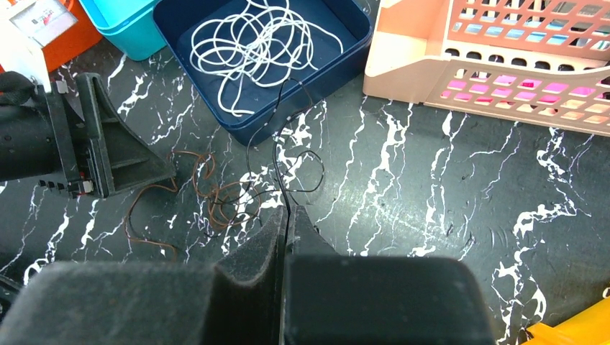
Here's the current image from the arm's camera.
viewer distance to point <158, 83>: 15 in
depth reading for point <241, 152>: 14 in
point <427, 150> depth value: 13 in
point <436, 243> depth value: 12 in
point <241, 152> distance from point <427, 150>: 8 in
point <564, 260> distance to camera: 12 in
